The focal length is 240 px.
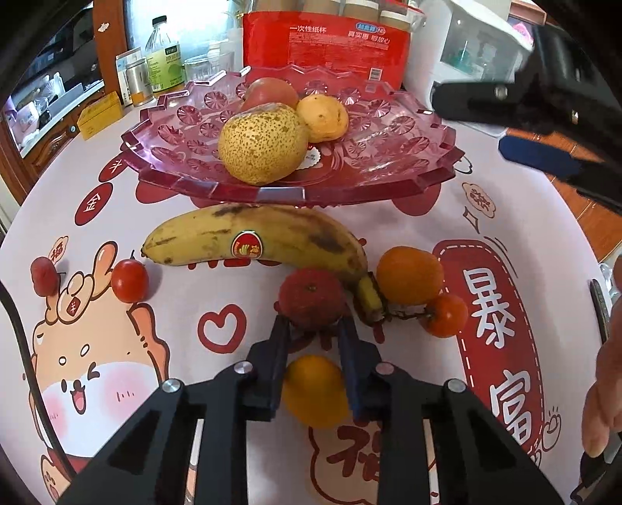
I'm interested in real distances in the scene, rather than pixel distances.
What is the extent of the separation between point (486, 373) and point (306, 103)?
0.886ft

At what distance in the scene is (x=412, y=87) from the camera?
14.12 inches

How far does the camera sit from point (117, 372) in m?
0.102

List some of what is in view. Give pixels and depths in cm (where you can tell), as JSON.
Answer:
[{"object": "banana", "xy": [253, 236], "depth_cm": 12.9}, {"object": "rough red lychee", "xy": [311, 296], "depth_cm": 11.3}, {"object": "small orange fruit", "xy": [314, 392], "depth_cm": 9.0}, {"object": "small red fruit", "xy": [45, 276]}, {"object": "cherry tomato", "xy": [130, 280], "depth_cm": 11.5}]

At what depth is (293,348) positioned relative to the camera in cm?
12.6

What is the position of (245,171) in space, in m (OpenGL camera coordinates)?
(-0.044, 0.063, -0.152)

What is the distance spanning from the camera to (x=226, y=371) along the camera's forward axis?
7.4cm

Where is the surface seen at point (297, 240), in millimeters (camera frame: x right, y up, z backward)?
(-6, 12, -129)

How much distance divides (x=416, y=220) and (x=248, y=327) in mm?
156

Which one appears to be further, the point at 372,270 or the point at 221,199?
the point at 372,270

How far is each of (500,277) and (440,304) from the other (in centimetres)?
10.5

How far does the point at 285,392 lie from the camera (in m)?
0.096

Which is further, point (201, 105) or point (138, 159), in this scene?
point (201, 105)

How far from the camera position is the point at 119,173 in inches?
7.91

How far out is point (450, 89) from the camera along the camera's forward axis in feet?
0.210

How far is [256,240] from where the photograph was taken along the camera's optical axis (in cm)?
13.0

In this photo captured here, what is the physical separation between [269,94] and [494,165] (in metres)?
0.362

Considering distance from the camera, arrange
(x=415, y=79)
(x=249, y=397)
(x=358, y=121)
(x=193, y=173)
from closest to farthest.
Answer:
1. (x=249, y=397)
2. (x=193, y=173)
3. (x=358, y=121)
4. (x=415, y=79)
